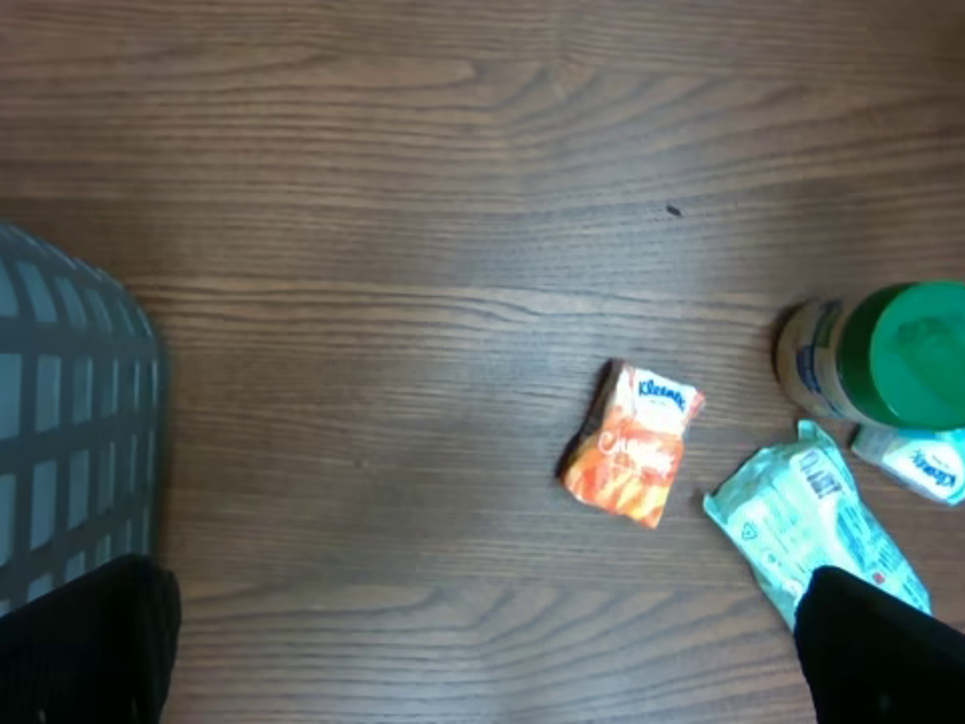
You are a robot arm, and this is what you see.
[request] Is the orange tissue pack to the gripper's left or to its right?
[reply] Right
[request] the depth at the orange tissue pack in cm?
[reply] 32.7 centimeters
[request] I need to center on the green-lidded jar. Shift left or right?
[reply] Right
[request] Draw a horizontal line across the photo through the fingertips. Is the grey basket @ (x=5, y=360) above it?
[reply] Yes
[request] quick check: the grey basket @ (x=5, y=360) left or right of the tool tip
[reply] Left
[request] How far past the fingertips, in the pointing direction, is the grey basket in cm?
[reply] 10.2 centimeters
